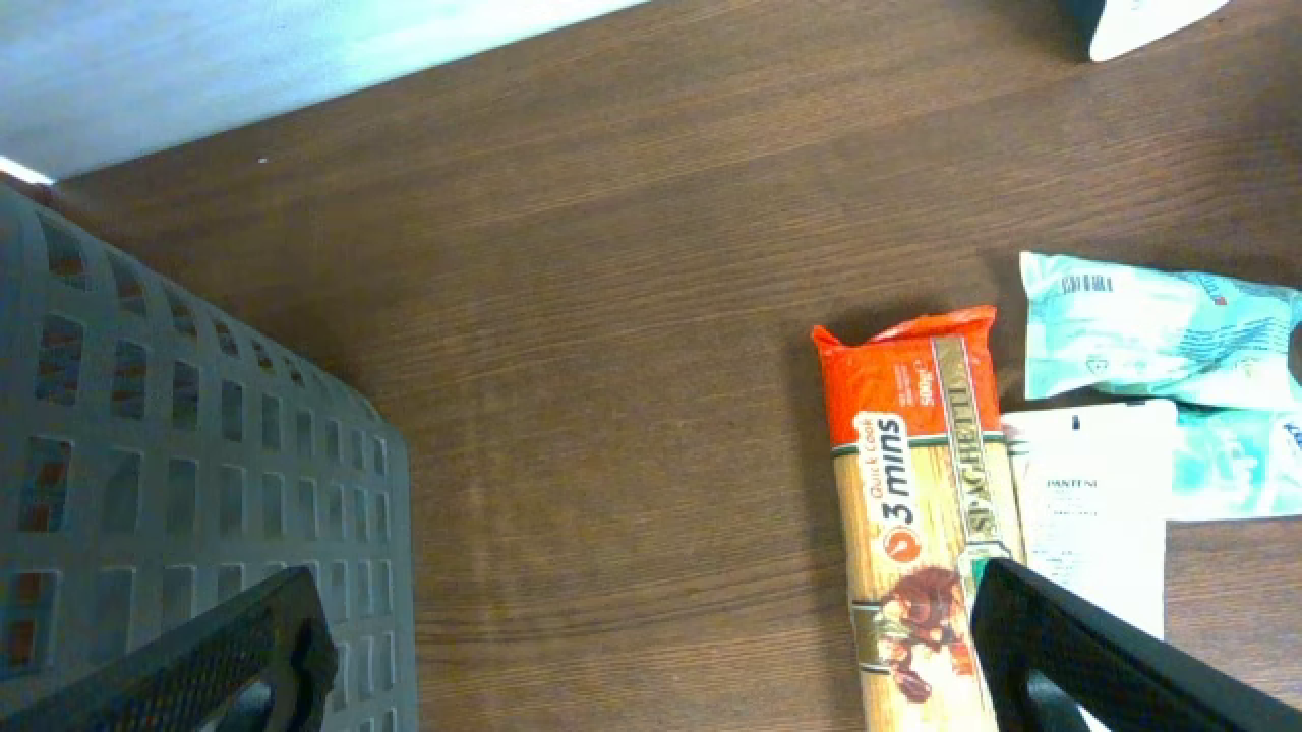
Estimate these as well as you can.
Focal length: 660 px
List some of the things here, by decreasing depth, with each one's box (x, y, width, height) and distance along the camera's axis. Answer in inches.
1. blue and white object: [0, 0, 645, 179], 18.8 in
2. orange spaghetti packet: [812, 307, 211, 425], 12.7 in
3. teal plastic packet: [1021, 252, 281, 159], 12.4 in
4. teal plastic packet: [1170, 409, 132, 112], 11.8 in
5. gray plastic basket: [0, 187, 417, 545], 8.2 in

